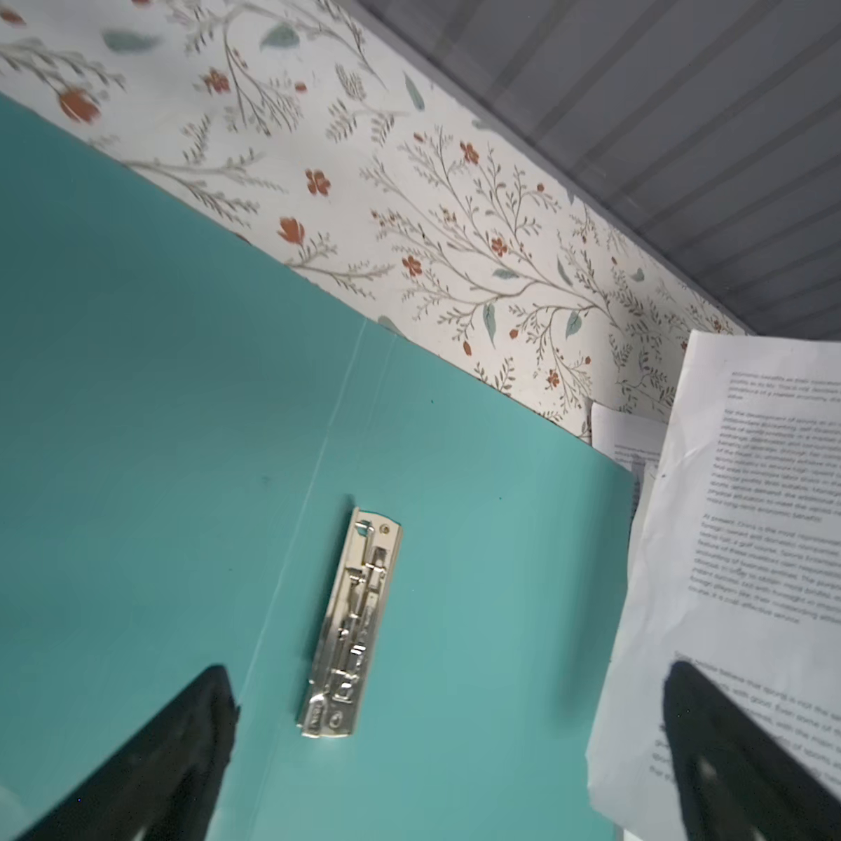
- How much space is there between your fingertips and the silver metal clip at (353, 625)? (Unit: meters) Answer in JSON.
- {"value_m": 0.157}
